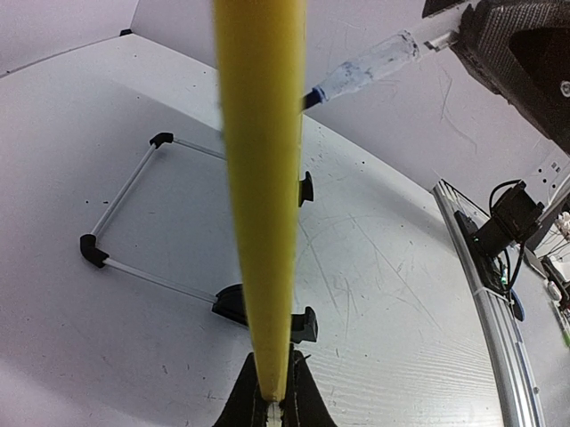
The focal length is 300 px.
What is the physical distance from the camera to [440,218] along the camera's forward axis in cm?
53.0

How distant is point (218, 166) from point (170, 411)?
0.785ft

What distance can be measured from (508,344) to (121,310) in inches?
18.81

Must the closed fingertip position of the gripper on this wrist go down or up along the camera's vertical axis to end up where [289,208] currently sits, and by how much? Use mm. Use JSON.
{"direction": "up", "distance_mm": 52}

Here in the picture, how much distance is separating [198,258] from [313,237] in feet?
0.421

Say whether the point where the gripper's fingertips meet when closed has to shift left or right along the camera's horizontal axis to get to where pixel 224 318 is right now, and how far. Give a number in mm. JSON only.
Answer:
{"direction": "left", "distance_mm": 37}

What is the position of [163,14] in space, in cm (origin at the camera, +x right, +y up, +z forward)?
(-23.3, 39.4, 50.2)

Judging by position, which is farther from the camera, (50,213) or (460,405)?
(460,405)

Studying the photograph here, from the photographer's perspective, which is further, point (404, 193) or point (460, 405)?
point (404, 193)

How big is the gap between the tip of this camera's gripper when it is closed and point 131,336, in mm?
111

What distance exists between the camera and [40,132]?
0.733ft

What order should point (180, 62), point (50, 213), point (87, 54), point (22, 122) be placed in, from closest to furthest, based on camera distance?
point (50, 213), point (22, 122), point (87, 54), point (180, 62)

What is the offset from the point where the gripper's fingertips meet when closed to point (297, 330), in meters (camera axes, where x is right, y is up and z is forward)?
(0.013, -0.030, 0.096)

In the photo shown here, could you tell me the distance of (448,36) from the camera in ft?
0.218

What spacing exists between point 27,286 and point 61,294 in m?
0.025

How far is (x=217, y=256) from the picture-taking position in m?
0.233

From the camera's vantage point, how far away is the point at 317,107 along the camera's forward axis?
565 millimetres

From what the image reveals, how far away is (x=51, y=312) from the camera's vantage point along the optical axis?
139mm

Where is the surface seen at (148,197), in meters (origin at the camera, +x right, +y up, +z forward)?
(-0.109, 0.008, 0.241)

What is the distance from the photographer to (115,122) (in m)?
0.287

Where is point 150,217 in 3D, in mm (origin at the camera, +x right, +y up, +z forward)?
(-102, -8, 228)

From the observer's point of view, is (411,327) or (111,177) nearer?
(111,177)

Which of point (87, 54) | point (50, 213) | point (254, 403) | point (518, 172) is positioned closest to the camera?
point (254, 403)

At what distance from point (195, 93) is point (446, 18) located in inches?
16.09

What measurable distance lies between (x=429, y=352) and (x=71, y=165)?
0.385 meters

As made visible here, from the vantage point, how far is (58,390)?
0.112m

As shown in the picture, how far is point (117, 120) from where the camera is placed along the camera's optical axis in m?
0.291
